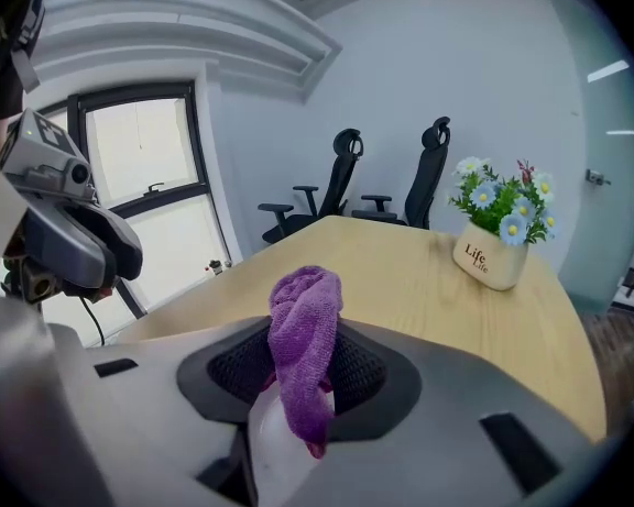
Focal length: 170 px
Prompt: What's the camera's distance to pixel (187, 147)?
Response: 36.6 in

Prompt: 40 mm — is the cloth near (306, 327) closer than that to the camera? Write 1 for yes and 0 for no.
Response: 0

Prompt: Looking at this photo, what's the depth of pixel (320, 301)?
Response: 3.6 in

